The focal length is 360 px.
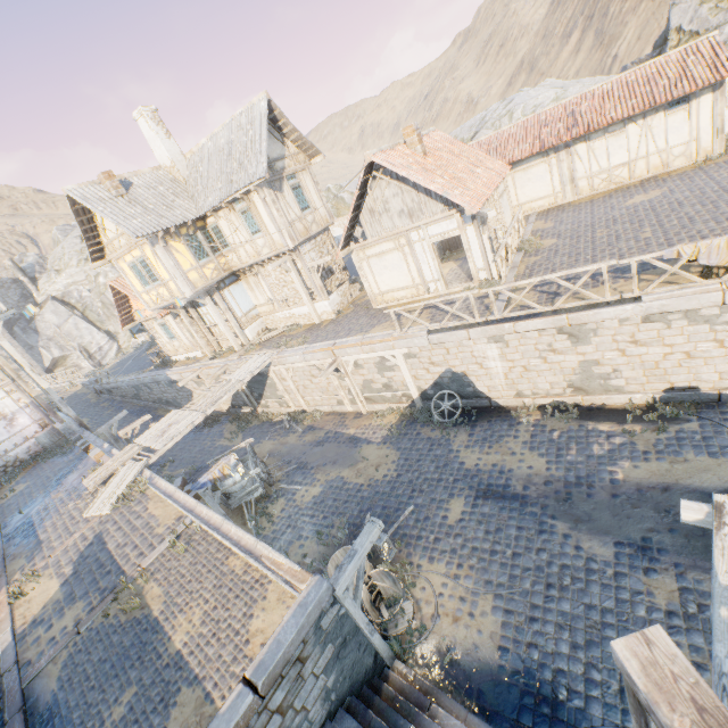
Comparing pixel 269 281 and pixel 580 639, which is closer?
pixel 580 639

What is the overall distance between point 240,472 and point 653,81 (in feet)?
79.2

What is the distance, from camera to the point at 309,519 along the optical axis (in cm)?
1222

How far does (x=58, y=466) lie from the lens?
1673 cm

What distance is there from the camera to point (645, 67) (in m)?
17.4

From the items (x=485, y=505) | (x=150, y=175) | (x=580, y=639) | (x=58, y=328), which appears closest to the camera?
(x=580, y=639)

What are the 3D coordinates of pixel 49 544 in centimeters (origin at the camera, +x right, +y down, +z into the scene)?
(-959, 550, 1110)

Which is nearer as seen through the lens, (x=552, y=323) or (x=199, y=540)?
(x=199, y=540)

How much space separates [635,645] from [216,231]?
2060 cm

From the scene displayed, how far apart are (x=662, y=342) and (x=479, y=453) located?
5.79 metres

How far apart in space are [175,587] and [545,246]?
55.6 feet

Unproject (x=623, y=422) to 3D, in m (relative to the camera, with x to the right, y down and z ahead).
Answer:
(7.46, 1.68, 10.45)

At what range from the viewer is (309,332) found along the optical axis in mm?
18500

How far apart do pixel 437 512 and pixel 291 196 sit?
1509cm

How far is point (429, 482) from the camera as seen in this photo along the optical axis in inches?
452

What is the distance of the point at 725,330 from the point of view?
8.90m

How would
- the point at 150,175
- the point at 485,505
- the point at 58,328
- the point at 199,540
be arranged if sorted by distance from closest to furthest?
1. the point at 199,540
2. the point at 485,505
3. the point at 150,175
4. the point at 58,328

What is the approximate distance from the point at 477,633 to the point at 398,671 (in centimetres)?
179

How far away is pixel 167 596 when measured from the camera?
7.43m

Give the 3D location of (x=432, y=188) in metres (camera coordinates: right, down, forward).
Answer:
(2.36, -6.02, 12.46)

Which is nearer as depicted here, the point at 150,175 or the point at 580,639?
the point at 580,639

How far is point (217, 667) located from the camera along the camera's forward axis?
18.9ft

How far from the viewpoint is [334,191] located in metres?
44.8
